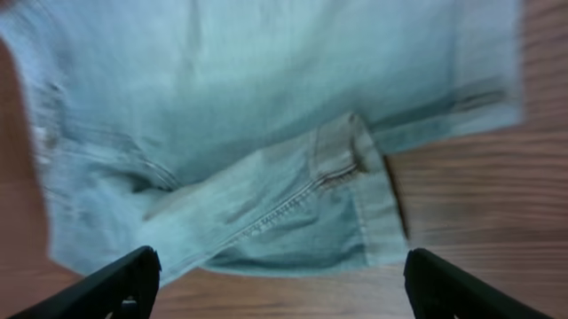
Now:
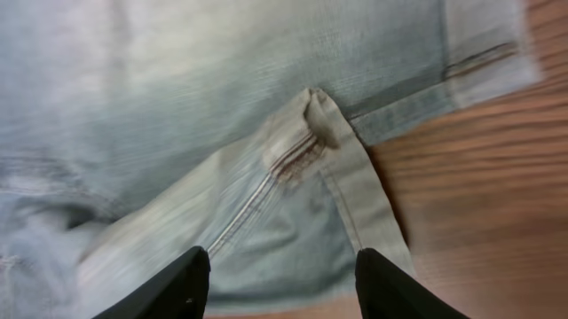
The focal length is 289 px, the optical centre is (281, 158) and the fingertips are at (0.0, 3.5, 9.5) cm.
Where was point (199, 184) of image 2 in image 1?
[245, 174]
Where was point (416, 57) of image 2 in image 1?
[429, 91]
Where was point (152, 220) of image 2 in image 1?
[204, 196]
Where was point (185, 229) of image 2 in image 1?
[230, 206]
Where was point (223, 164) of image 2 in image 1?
[269, 162]
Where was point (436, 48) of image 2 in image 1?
[444, 86]
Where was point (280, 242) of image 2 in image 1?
[302, 223]
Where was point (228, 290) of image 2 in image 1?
[255, 257]
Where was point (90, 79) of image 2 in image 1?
[164, 75]
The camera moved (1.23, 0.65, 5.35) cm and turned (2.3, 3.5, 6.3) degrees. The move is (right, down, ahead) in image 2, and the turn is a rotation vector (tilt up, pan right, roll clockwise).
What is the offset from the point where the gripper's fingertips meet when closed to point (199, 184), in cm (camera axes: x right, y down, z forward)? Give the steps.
Match in image 1: (245, 174)
Lens distortion: small
With the camera's turn undone = (245, 174) rotated by (-2.3, -3.5, -6.3) degrees = (229, 191)
Disparity in x = 229 - 199 = 30 px
Pixels from centre = 229 - 281 = -52 px
Depth = (focal length · move right - pixels from centre · move ahead) / disparity = (289 · 1.23 - (-52) · 5.35) / 30 = (355.47 - (-278.2)) / 30 = 633.67 / 30 = 21.1 cm
Right of the camera = (x - centre x) · depth / focal length = (199 - 281) · 21.1 / 289 = -6.0 cm
Down from the camera = (y - centre y) · depth / focal length = (184 - 158) · 21.1 / 289 = 1.9 cm
Offset = (right, down, depth) - fingertips = (-6.0, 1.9, 21.1) - (0.0, 3.5, 9.5) = (-6.0, -1.6, 11.6) cm
Would the fingertips close on that exact spot? no
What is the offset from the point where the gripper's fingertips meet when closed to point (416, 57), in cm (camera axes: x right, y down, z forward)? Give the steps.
Match in image 1: (429, 91)
Lens distortion: small
With the camera's turn undone = (429, 91) rotated by (-2.3, -3.5, -6.3) degrees = (399, 91)
Disparity in y = 91 - 57 = 34 px
Pixels from centre = 91 - 158 = -67 px
Depth = (focal length · move down - pixels from centre · move ahead) / disparity = (289 · 0.65 - (-67) · 5.35) / 34 = (187.85 - (-358.45)) / 34 = 546.3 / 34 = 16.1 cm
Right of the camera = (x - centre x) · depth / focal length = (416 - 281) · 16.1 / 289 = 7.5 cm
Down from the camera = (y - centre y) · depth / focal length = (57 - 158) · 16.1 / 289 = -5.6 cm
Offset = (right, down, depth) - fingertips = (7.5, -5.6, 16.1) - (0.0, 3.5, 9.5) = (7.5, -9.1, 6.6) cm
Would the fingertips close on that exact spot? no
